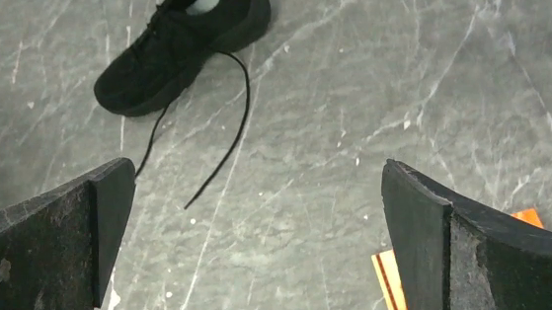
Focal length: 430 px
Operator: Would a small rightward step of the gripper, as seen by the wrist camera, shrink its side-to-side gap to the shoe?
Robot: No
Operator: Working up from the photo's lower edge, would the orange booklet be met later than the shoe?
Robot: No
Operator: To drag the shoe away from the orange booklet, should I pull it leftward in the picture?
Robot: Yes
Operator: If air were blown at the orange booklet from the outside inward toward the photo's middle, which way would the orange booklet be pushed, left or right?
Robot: Left
